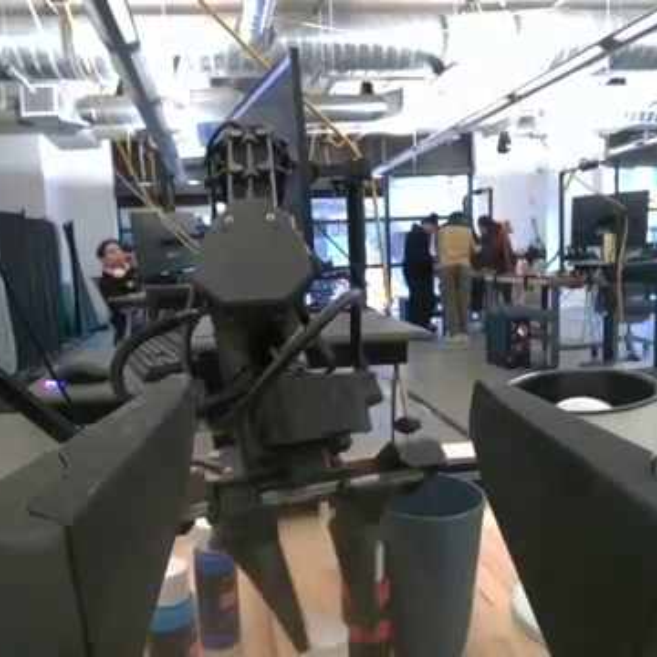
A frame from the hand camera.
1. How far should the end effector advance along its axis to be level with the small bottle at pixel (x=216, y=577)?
About 10.0 in.
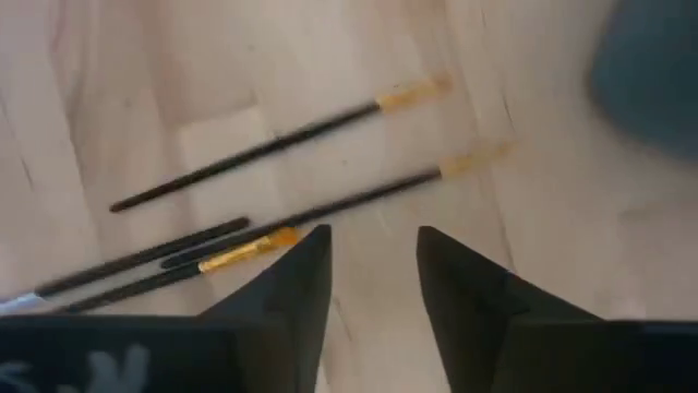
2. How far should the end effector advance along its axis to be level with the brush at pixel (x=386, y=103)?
About 2.7 in.
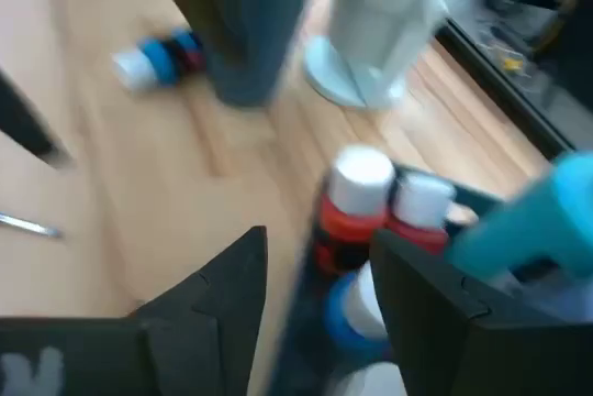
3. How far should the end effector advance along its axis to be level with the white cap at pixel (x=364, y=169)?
About 2.3 in.
